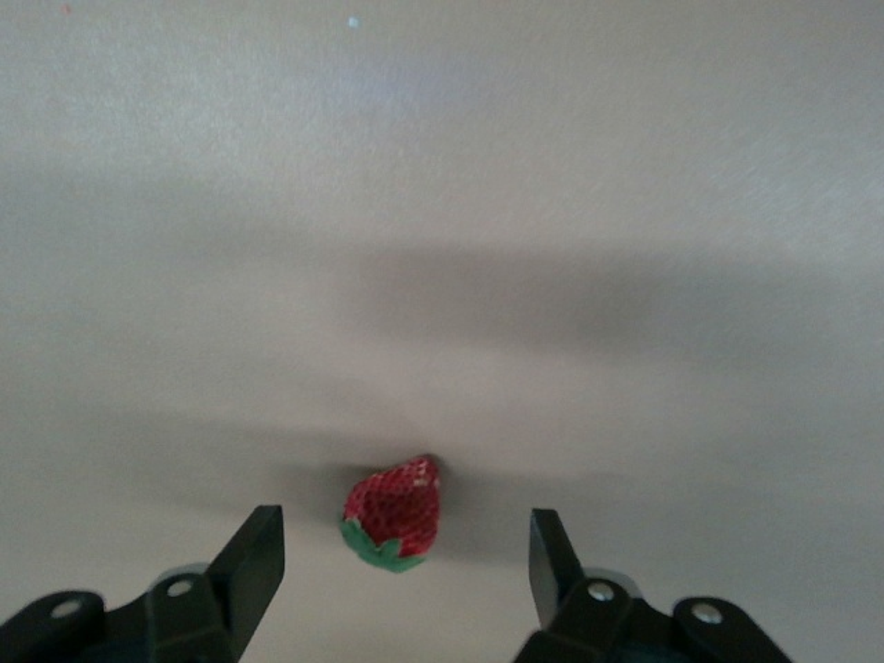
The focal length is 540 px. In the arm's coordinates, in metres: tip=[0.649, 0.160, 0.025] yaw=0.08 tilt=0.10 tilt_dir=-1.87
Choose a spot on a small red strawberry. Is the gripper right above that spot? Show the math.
Small red strawberry: pixel (391, 510)
Where the gripper would land: (410, 526)
Error right in the picture ≈ -0.006 m
Error up in the picture ≈ 0.004 m
Picture right, in the arm's axes = (cos(yaw), sin(yaw)) = (cos(0.08), sin(0.08)) = (0.997, 0.080)
Picture up, in the arm's axes = (-sin(yaw), cos(yaw)) = (-0.080, 0.997)
Move = error right · picture right + error up · picture up = -0.006 · (0.997, 0.080) + 0.004 · (-0.080, 0.997) = (-0.006, 0.004) m
New position = tip + move = (0.649, 0.160) + (-0.006, 0.004) = (0.643, 0.164) m
Distance to move = √((-0.006)² + 0.004²) = 0.007 m
Lined up (within 0.02 m)? 0.007 < 0.02, so yes
